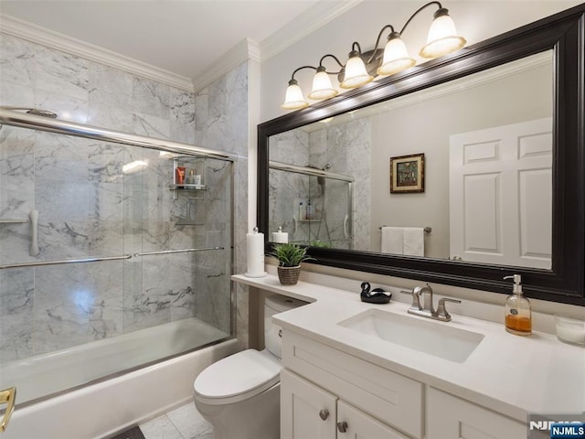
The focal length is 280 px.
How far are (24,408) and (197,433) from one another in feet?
2.79

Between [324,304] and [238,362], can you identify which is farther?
[238,362]

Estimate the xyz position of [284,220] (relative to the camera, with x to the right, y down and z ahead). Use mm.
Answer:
(-54, 10, 1974)

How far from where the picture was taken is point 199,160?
2252 mm

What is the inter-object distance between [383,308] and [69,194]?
2268 millimetres

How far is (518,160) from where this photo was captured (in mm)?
1034

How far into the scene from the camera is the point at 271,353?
165 cm

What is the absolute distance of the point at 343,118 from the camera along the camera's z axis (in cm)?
161

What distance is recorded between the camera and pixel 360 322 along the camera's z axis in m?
1.19

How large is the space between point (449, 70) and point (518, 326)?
101cm

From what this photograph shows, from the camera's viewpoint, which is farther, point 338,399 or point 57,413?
point 57,413

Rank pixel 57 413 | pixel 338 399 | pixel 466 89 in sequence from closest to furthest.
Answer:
pixel 338 399
pixel 466 89
pixel 57 413

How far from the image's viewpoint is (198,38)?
206 cm

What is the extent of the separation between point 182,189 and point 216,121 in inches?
26.3

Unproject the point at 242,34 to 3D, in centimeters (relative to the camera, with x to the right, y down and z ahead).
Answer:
(-35, -131, 201)

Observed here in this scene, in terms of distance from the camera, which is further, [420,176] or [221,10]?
[221,10]

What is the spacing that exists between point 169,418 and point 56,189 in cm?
173

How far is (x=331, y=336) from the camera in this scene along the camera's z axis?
0.95 metres

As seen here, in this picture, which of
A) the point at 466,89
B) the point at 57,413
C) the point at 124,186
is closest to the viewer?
the point at 466,89

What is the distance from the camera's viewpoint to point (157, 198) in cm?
238

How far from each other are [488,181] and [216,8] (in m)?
1.81

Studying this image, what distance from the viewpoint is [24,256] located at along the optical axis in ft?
6.25

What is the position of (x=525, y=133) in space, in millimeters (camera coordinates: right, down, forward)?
(839, -308, 1021)
